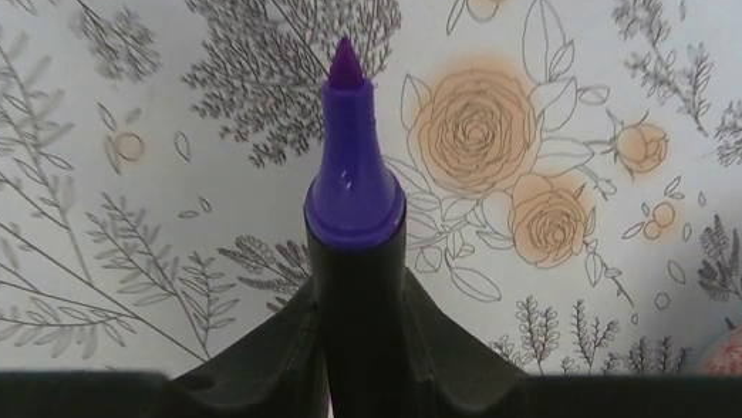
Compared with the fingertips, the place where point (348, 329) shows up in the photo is lower.
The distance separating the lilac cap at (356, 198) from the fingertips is 66 mm.
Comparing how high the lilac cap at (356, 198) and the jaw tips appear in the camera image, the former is higher.
